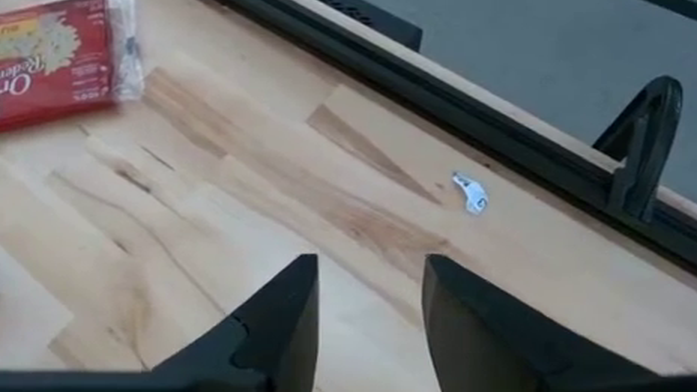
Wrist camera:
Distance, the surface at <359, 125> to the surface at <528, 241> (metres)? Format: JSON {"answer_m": 0.126}
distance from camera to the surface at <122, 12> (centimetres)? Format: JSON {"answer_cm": 36.8}
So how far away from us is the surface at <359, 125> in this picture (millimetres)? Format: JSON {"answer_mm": 324}
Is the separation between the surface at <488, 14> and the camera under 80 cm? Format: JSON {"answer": false}
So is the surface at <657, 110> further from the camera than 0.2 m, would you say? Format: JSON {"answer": true}
